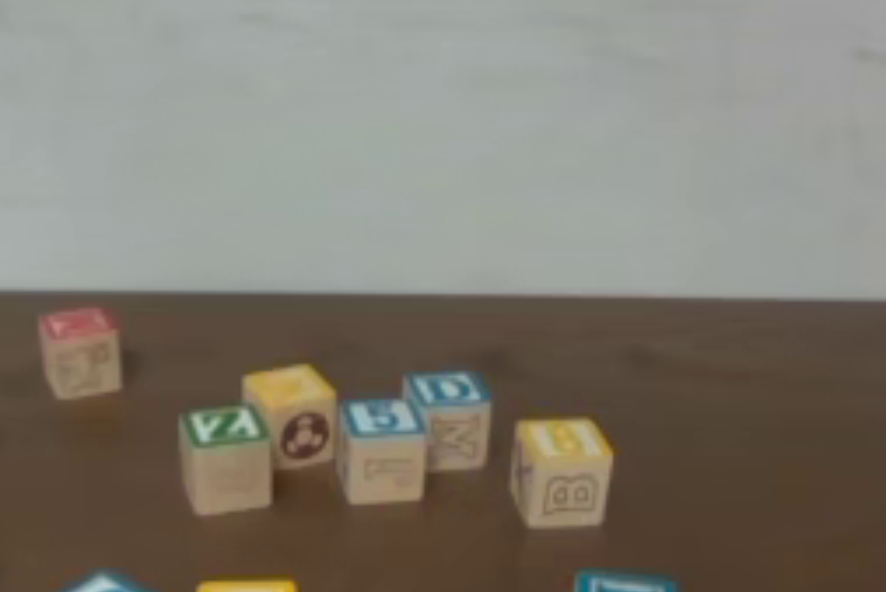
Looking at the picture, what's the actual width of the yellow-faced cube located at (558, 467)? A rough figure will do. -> 4 cm
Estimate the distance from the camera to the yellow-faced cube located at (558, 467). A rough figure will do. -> 43 cm
